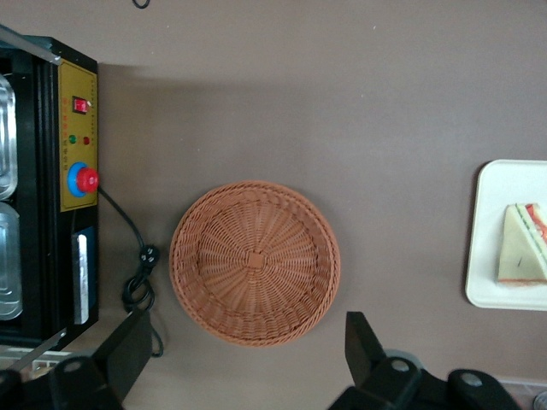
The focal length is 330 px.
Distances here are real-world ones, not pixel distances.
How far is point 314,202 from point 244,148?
158 millimetres

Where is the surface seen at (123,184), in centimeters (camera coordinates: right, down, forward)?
(-28.2, -4.7, 61.2)

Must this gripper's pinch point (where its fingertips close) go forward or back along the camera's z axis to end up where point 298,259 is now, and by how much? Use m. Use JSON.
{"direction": "forward", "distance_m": 0.434}

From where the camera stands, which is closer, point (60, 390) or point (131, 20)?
point (60, 390)

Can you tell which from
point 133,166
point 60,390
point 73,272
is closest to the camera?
point 60,390

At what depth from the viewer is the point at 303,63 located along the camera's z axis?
0.565m

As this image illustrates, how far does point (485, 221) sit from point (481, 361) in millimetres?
268

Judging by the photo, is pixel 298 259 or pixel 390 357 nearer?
pixel 390 357

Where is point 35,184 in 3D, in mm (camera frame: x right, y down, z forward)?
(-351, -37, 481)

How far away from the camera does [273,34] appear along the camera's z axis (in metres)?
0.562

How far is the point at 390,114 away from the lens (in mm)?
569

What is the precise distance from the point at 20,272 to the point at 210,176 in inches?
12.97

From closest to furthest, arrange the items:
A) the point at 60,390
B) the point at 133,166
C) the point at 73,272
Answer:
the point at 60,390 < the point at 73,272 < the point at 133,166

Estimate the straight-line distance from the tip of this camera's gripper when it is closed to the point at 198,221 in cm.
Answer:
43.4

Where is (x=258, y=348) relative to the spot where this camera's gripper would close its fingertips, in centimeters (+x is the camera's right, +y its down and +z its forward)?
(-2.1, 21.7, 47.8)

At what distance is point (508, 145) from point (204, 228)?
1.797 ft

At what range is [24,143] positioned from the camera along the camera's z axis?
0.473m

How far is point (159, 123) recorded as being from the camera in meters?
0.593

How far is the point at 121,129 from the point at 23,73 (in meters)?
0.164

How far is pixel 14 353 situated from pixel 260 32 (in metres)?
0.662

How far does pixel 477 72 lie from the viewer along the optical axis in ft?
1.809

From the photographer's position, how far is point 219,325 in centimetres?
59.5

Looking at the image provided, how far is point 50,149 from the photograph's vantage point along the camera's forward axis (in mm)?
480

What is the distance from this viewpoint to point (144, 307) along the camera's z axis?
25.16 inches

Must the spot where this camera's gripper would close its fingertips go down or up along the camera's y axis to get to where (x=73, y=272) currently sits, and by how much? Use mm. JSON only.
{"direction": "down", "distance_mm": 52}

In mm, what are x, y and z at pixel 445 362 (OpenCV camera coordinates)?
(322, 290, 624)

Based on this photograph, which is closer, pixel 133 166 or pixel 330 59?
pixel 330 59
